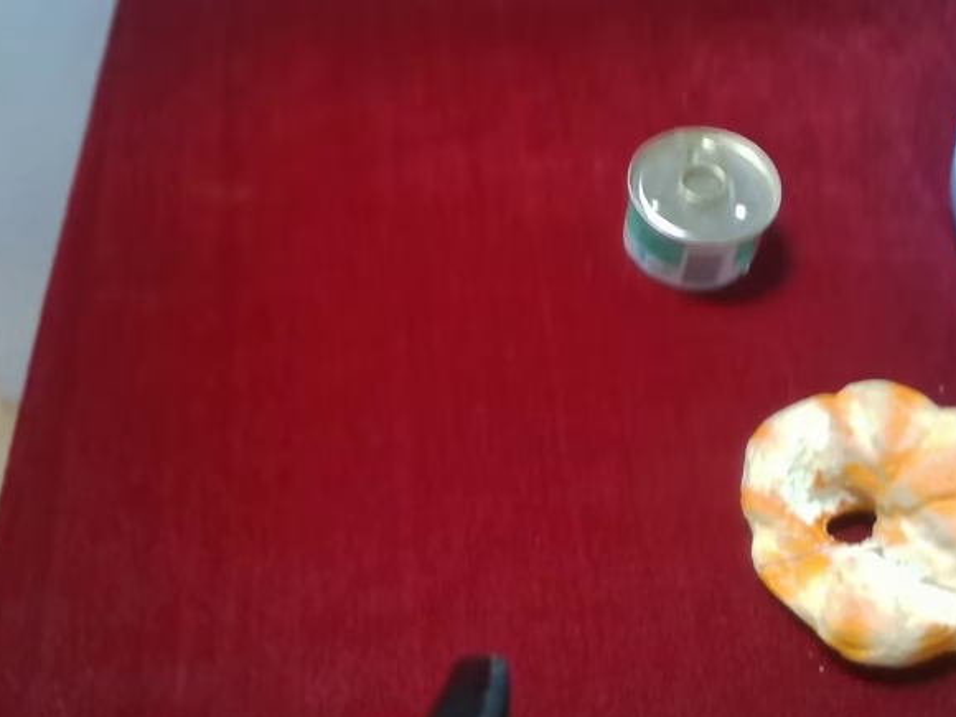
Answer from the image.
breadth of the can @ [704, 185] (cm): 6
the can @ [704, 185] observed depth (cm): 43
